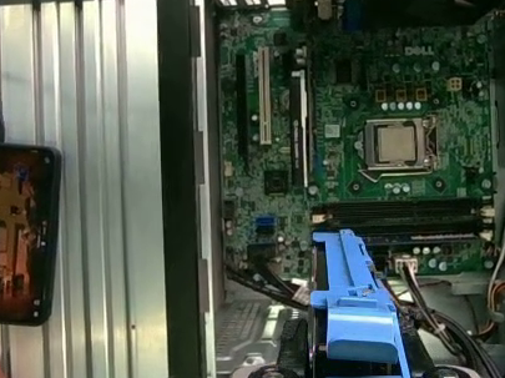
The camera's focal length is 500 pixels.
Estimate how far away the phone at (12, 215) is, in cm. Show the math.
True size ≈ 16.5 cm
Endpoints: (4, 323), (18, 144)
Size in the image = √((18 - 4)² + (323 - 144)²) = 180 px
Distance = focal length × true size / size in the image = 500 × 16.5 / 180 = 45.8 cm
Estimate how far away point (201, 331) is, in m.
0.291
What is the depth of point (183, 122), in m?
0.289
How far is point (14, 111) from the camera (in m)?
0.461
